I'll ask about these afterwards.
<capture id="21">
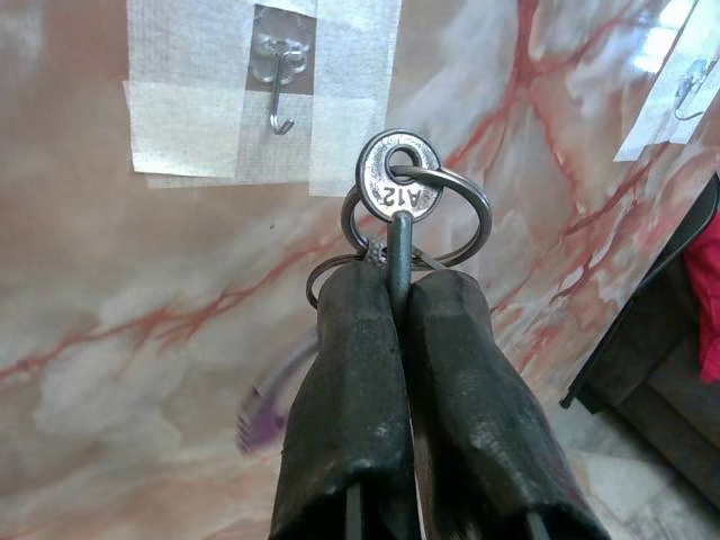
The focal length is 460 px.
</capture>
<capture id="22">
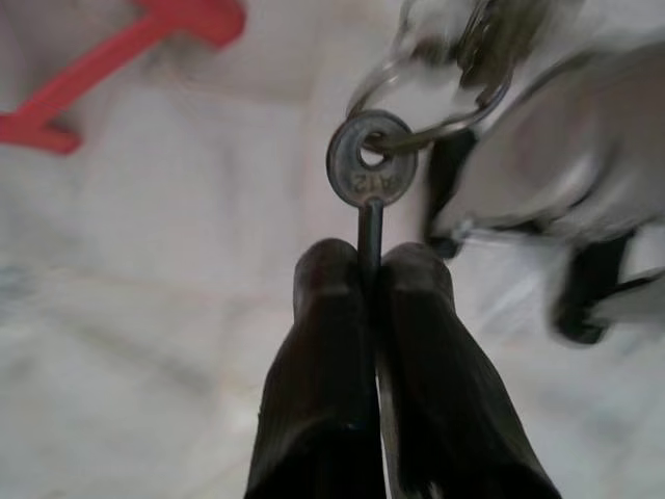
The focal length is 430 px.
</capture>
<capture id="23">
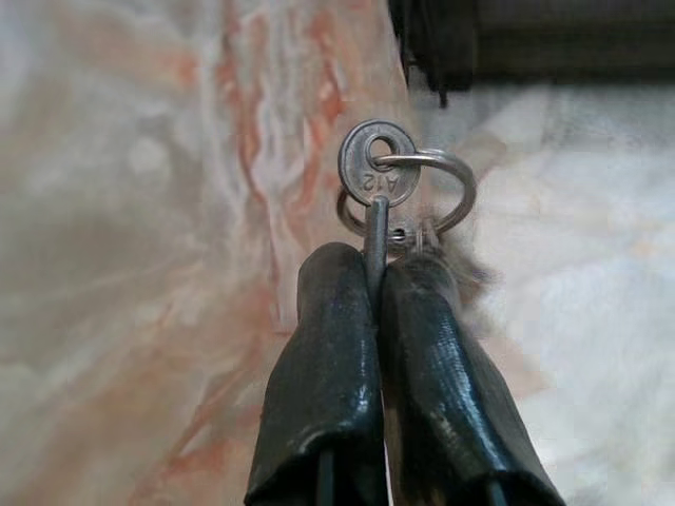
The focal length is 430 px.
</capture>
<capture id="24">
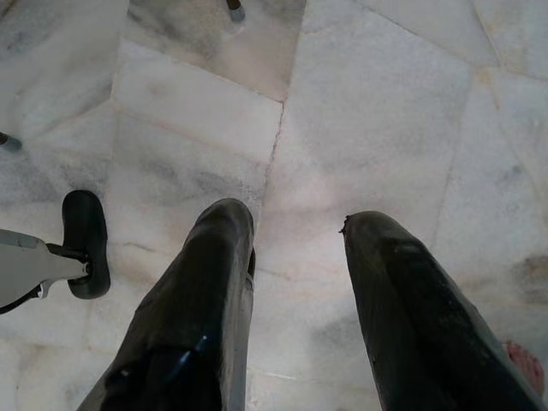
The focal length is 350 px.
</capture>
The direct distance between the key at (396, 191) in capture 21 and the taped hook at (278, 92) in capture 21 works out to 0.084 metres.
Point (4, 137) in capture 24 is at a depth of 0.598 metres.
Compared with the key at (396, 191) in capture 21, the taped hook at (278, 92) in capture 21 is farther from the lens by 0.061 metres.
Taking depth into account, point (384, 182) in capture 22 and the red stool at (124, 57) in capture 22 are 0.504 metres apart.
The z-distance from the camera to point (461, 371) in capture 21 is 0.064 metres.
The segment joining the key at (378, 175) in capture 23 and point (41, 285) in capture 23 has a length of 0.185 metres.
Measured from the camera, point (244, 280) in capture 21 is 0.203 metres away.
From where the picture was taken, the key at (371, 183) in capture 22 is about 0.093 metres away.
